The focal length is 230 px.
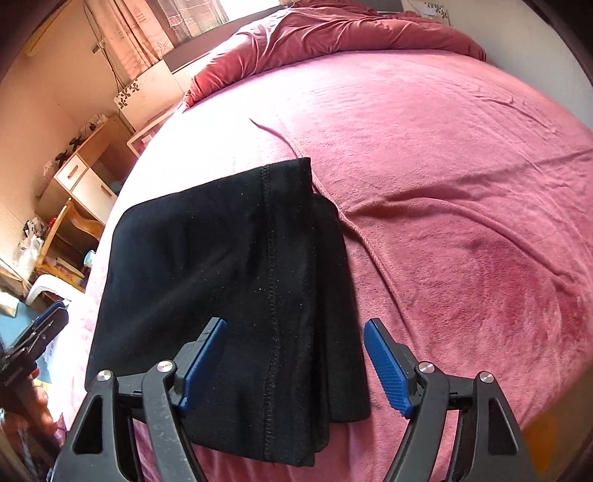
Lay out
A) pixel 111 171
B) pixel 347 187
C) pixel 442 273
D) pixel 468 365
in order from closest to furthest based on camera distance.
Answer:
pixel 468 365
pixel 442 273
pixel 347 187
pixel 111 171

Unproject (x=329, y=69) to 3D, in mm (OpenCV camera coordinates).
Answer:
(106, -561, 498)

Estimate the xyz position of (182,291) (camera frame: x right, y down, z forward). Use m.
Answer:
(-0.095, 0.027, 0.180)

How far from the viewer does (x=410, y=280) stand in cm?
18.0

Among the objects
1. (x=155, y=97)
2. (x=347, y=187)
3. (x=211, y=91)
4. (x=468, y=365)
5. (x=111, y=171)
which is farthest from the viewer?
(x=111, y=171)

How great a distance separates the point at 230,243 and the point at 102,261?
1.112ft

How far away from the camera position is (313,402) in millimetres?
125

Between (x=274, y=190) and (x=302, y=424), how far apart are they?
0.163m

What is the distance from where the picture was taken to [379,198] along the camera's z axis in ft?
0.742

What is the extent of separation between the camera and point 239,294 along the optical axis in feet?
0.547

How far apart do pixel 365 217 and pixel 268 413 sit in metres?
0.197

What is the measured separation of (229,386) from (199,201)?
0.154 m

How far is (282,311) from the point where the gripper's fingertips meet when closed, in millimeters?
22

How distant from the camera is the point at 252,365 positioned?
5.49 inches

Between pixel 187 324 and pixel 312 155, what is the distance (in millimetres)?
251

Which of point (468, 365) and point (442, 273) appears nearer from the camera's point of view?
point (468, 365)

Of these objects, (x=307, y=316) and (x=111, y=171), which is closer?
(x=307, y=316)

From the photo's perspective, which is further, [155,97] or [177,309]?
[155,97]

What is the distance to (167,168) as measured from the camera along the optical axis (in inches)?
15.69

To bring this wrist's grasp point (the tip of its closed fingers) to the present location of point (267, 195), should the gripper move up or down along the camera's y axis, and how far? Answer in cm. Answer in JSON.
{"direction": "up", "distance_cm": 8.5}

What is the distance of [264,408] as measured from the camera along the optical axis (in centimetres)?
12.2

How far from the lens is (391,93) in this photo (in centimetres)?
32.3

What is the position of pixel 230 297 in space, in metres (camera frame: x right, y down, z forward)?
(-0.048, 0.028, 0.168)

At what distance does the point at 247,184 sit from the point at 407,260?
15.3 centimetres

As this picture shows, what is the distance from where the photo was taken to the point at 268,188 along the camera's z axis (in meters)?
0.170

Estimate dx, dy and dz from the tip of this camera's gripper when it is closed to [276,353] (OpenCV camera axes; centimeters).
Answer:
(-1.2, 2.4, 1.1)

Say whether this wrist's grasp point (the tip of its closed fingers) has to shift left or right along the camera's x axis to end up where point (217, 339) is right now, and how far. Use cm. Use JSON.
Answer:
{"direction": "left", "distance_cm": 3.7}
